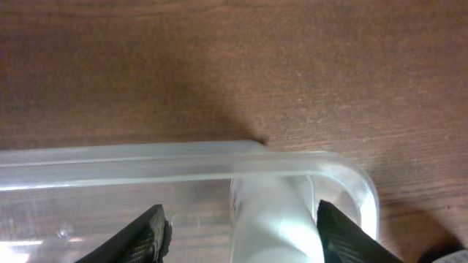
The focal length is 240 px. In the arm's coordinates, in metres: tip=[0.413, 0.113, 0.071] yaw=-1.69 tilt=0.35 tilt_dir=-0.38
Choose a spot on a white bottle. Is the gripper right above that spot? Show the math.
White bottle: at (275, 237)
Spot straight below the gripper: (222, 168)
Error right in the image ≈ 0.013 m
Error up in the image ≈ 0.001 m
Image right, in the arm's axes = (cos(yaw), sin(yaw)) = (cos(-1.69), sin(-1.69)) = (-0.119, -0.993)
Image up, in the arm's axes = (-sin(yaw), cos(yaw)) = (0.993, -0.119)
Move = error right × image right + error up × image up = 0.013 × (-0.119, -0.993) + 0.001 × (0.993, -0.119) = (-0.001, -0.013) m
Goal = tip + move = (0.413, 0.113) + (-0.001, -0.013) = (0.412, 0.100) m
Distance to move = √((-0.001)² + (-0.013)²) = 0.013 m
Lined up (within 0.02 m)? 0.013 < 0.02, so yes
